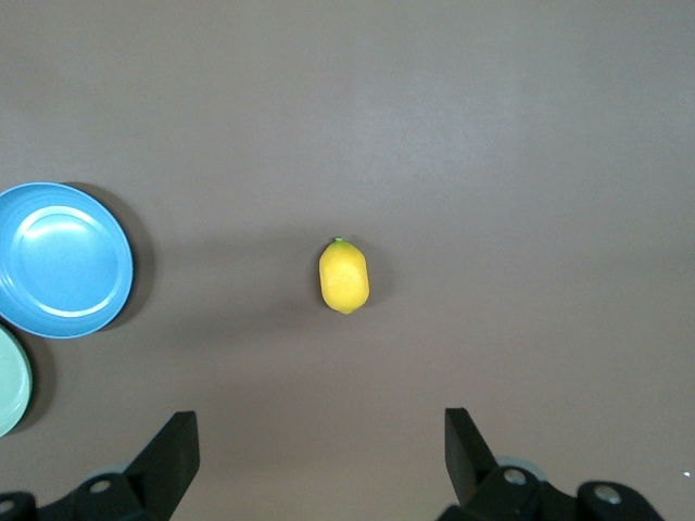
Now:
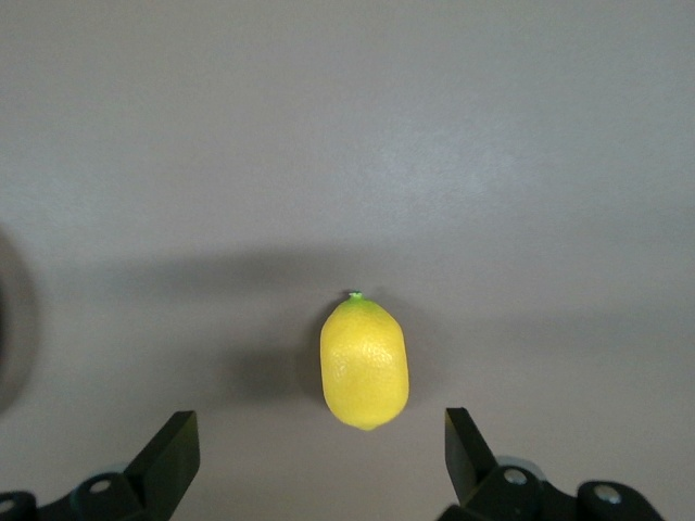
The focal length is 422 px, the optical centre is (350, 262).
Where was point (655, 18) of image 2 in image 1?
[506, 77]
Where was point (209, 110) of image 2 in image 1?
[251, 135]
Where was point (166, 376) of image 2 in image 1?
[230, 291]
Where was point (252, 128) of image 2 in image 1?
[276, 145]
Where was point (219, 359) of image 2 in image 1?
[261, 280]
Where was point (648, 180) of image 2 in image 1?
[506, 170]
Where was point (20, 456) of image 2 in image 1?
[146, 341]
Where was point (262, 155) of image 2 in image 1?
[282, 161]
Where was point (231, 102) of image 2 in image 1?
[264, 130]
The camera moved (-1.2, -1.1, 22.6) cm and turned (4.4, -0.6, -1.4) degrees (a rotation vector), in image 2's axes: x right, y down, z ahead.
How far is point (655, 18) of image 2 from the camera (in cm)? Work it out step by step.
Same point in image 1: (506, 77)
Lens distortion: small
Corrected for the turn = (506, 77) rotated by (-4.4, 0.6, 1.4) degrees = (510, 118)
Shift in x = 510 - 655 = -145 px
Pixels from centre = 510 - 350 = 160 px
Depth = (focal length * move right - pixels from centre * move ahead) / shift = (422 * (-1.2) - 160 * 22.6) / (-145) = (-506.4 - 3616) / (-145) = -4122.4 / (-145) = 28.4 cm
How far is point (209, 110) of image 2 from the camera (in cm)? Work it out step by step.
Same point in image 1: (251, 135)
Lens distortion: small
Corrected for the turn = (251, 135) rotated by (-4.4, 0.6, 1.4) degrees = (260, 168)
Shift in y = 168 - 110 = 58 px
Pixels from centre = 168 - 262 = -94 px
Depth = (focal length * move down - pixels from centre * move ahead) / shift = (422 * (-1.1) - (-94) * 22.6) / 58 = (-464.2 - (-2124.4)) / 58 = 1660.2 / 58 = 28.6 cm
